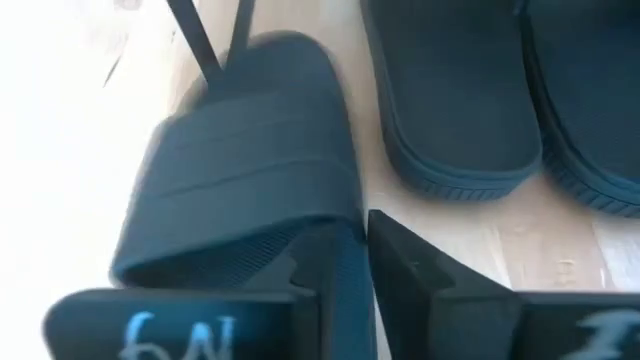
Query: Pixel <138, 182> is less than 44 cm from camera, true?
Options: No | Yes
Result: Yes
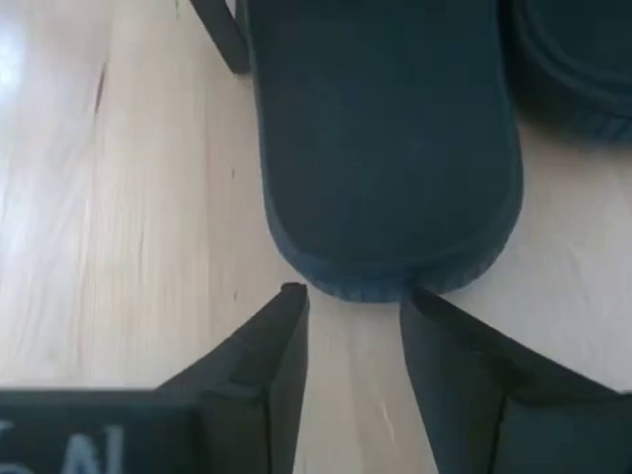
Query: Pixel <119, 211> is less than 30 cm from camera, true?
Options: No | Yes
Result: Yes
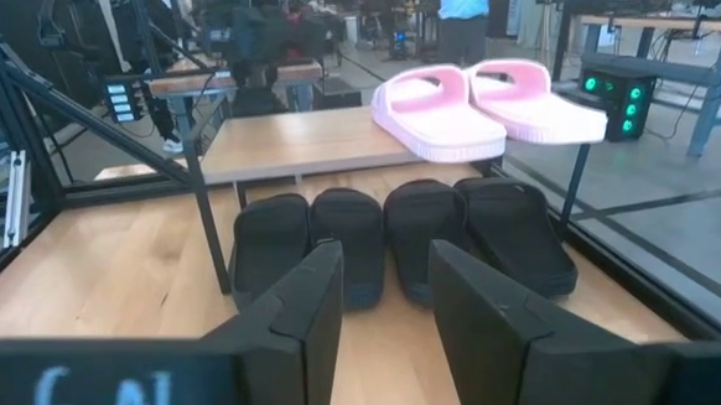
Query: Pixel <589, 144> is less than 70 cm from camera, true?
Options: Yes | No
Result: Yes
